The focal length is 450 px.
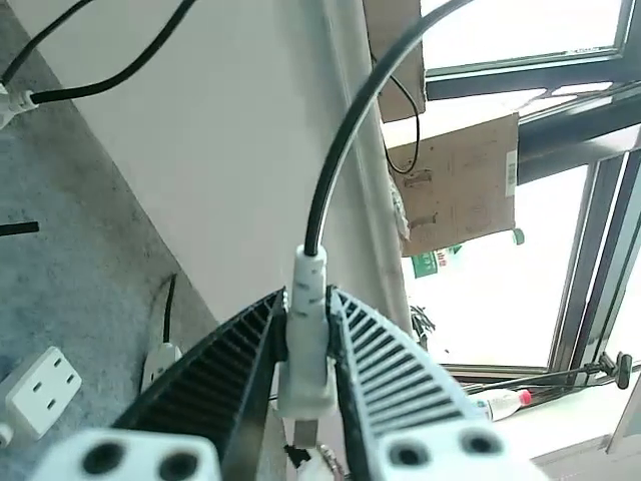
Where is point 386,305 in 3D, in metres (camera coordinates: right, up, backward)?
(0.096, -0.095, -0.671)

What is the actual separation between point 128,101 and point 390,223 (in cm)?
32.5

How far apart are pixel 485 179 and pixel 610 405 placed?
5.371 ft

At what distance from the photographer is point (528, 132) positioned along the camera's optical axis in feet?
3.614

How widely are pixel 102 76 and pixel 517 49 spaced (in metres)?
1.081

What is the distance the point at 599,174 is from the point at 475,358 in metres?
0.921

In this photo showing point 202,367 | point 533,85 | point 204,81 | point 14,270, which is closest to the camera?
point 202,367

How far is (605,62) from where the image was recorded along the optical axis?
1.130 meters

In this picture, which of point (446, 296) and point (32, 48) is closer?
point (32, 48)

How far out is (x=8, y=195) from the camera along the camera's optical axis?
28.6 cm

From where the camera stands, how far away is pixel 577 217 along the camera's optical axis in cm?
163.1

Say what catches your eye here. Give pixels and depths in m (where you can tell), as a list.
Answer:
- wall (225,215): 0.518 m
- window (521,282)
- black cord (346,131)
- cardboard box (461,180): 0.627 m
- held plug (305,362): 0.124 m

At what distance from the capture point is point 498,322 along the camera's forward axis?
188.4 centimetres

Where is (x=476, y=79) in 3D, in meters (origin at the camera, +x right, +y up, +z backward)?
(0.386, 0.402, -1.131)

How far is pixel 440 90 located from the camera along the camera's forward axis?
1.139 m

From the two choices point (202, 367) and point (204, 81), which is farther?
point (204, 81)

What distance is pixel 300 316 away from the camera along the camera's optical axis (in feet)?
0.405

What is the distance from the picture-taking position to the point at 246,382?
95 millimetres
